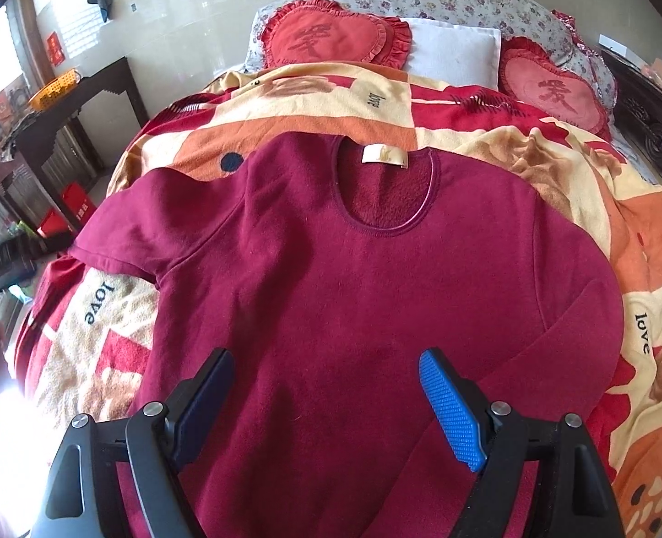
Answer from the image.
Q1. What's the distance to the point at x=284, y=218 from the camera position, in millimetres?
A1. 254 millimetres.

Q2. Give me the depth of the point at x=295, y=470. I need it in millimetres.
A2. 150 millimetres.

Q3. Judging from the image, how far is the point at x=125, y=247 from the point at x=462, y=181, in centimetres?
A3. 34.4 centimetres.

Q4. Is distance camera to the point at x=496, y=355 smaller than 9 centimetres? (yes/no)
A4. No.

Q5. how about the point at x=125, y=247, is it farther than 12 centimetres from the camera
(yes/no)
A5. Yes.

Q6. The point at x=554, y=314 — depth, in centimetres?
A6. 17.2 centimetres.

